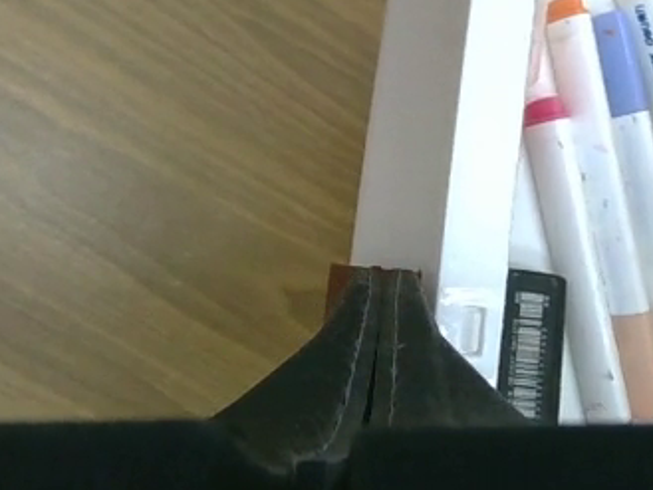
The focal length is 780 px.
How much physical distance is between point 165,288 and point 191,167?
55mm

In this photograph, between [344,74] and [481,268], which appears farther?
[344,74]

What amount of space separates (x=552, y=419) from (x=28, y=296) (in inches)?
9.12

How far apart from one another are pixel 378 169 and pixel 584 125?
2.44 inches

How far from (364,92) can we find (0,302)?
0.601ft

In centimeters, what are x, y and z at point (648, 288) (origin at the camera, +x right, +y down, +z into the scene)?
(9.2, 1.3, 21.5)

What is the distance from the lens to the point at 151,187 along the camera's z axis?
1.156 feet

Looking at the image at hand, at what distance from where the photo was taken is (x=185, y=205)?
35.6cm

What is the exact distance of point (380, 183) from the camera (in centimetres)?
18.8

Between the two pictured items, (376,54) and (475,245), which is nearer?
(475,245)

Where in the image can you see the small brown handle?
(346,282)

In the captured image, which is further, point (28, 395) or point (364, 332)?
point (28, 395)

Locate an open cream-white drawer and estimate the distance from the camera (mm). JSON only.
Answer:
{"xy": [465, 62], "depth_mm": 142}

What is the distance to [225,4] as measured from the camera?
0.360 m

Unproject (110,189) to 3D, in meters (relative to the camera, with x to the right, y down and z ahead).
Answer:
(-0.092, -0.025, 0.349)

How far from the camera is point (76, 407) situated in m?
0.346

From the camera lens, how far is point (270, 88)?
0.364 metres

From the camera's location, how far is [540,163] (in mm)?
206

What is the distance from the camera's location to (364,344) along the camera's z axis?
0.349 feet
